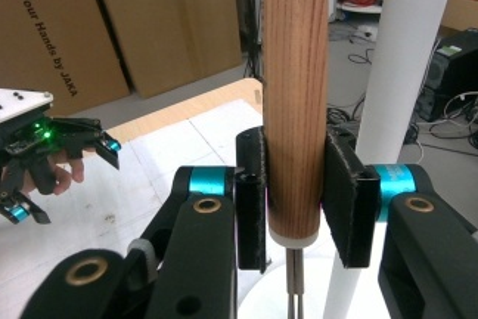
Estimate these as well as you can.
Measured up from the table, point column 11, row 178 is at 16.5 cm.
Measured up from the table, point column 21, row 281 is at 0.0 cm.
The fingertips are 30.3 cm off the table.
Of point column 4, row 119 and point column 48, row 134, point column 48, row 134 is lower.
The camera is 37.7 cm above the table.
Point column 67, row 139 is 16.4 cm above the table.
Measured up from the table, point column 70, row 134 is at 16.7 cm.
